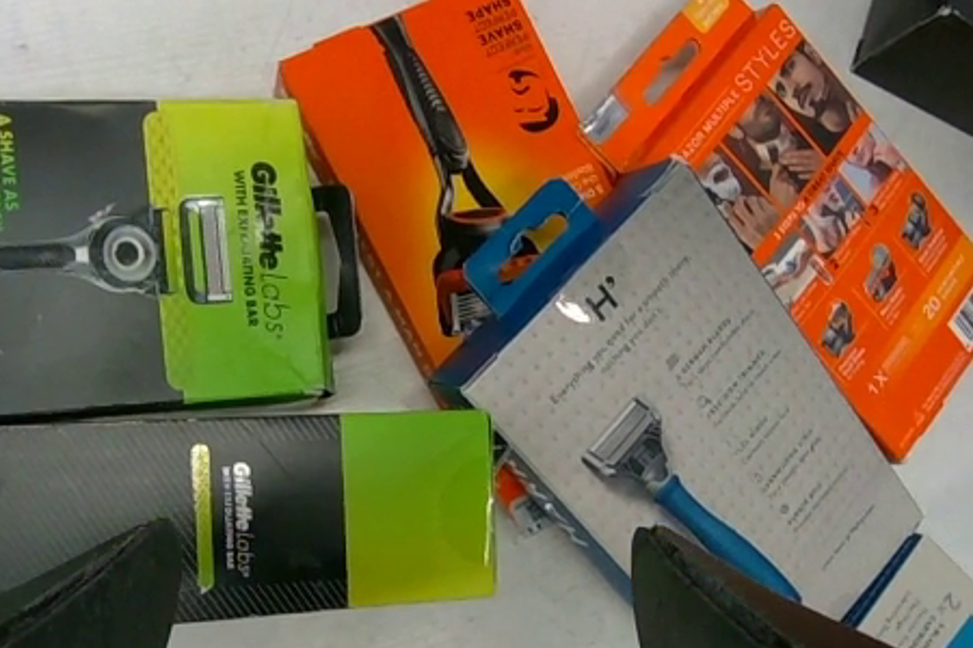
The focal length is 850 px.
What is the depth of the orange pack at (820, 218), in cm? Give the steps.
Physical size ≈ 19.5 cm
Opposite edges: (653, 42), (963, 368)
Size in the image = √((963 - 653)² + (368 - 42)²) = 450 px
Distance = focal length · physical size / size in the image = 850 · 19.5 / 450 = 36.8 cm
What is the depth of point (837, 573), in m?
0.339
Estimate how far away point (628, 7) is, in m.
0.364
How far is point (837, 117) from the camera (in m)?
0.348
